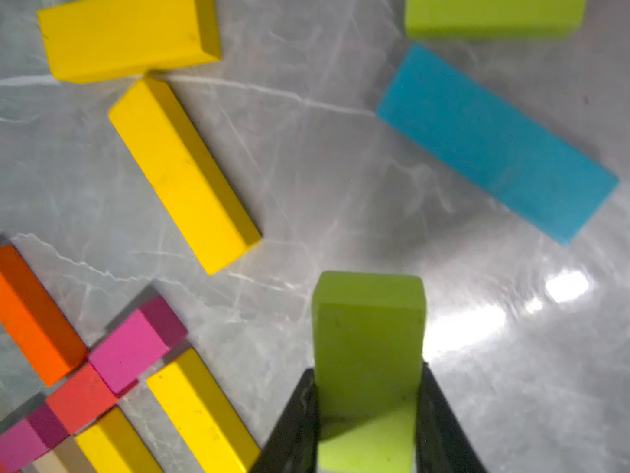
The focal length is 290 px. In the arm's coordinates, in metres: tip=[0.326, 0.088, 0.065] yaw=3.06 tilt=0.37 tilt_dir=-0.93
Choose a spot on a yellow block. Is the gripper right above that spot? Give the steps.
Yellow block: at (159, 134)
Spot straight below the gripper: (356, 384)
Error right in the picture ≈ -0.109 m
Error up in the picture ≈ 0.077 m
Picture right, in the arm's axes = (cos(yaw), sin(yaw)) = (cos(3.06), sin(3.06)) = (-0.997, 0.082)
Picture up, in the arm's axes = (-sin(yaw), cos(yaw)) = (-0.082, -0.997)
Move = error right × picture right + error up × picture up = -0.109 × (-0.997, 0.082) + 0.077 × (-0.082, -0.997) = (0.102, -0.086) m
Goal = tip + move = (0.326, 0.088) + (0.102, -0.086) = (0.428, 0.002) m
Length of the move = √(0.102² + (-0.086)²) = 0.133 m
Lined up (within 0.02 m)? 0.133 ≥ 0.02, so no
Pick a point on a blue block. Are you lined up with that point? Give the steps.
Blue block: at (528, 168)
Spot straight below the gripper: (356, 384)
Error right in the picture ≈ 0.055 m
Error up in the picture ≈ 0.065 m
Picture right, in the arm's axes = (cos(yaw), sin(yaw)) = (cos(3.06), sin(3.06)) = (-0.997, 0.082)
Picture up, in the arm's axes = (-sin(yaw), cos(yaw)) = (-0.082, -0.997)
Move = error right × picture right + error up × picture up = 0.055 × (-0.997, 0.082) + 0.065 × (-0.082, -0.997) = (-0.060, -0.060) m
Goal = tip + move = (0.326, 0.088) + (-0.060, -0.060) = (0.266, 0.028) m
Length of the move = √((-0.060)² + (-0.060)²) = 0.085 m
Lined up (within 0.02 m)? 0.085 ≥ 0.02, so no
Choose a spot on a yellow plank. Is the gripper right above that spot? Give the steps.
Yellow plank: at (185, 389)
Spot straight below the gripper: (356, 384)
Error right in the picture ≈ -0.115 m
Error up in the picture ≈ -0.059 m
Picture right, in the arm's axes = (cos(yaw), sin(yaw)) = (cos(3.06), sin(3.06)) = (-0.997, 0.082)
Picture up, in the arm's axes = (-sin(yaw), cos(yaw)) = (-0.082, -0.997)
Move = error right × picture right + error up × picture up = -0.115 × (-0.997, 0.082) + (-0.059) × (-0.082, -0.997) = (0.119, 0.049) m
Goal = tip + move = (0.326, 0.088) + (0.119, 0.049) = (0.445, 0.137) m
Length of the move = √(0.119² + 0.049²) = 0.129 m
Lined up (within 0.02 m)? 0.129 ≥ 0.02, so no
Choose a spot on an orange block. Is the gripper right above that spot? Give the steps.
Orange block: at (46, 338)
Spot straight below the gripper: (356, 384)
Error right in the picture ≈ -0.218 m
Error up in the picture ≈ -0.042 m (measured parallel to the ground, though from here the point appears above the landing spot)
Picture right, in the arm's axes = (cos(yaw), sin(yaw)) = (cos(3.06), sin(3.06)) = (-0.997, 0.082)
Picture up, in the arm's axes = (-sin(yaw), cos(yaw)) = (-0.082, -0.997)
Move = error right × picture right + error up × picture up = -0.218 × (-0.997, 0.082) + (-0.042) × (-0.082, -0.997) = (0.221, 0.024) m
Goal = tip + move = (0.326, 0.088) + (0.221, 0.024) = (0.547, 0.112) m
Length of the move = √(0.221² + 0.024²) = 0.222 m
Lined up (within 0.02 m)? 0.222 ≥ 0.02, so no
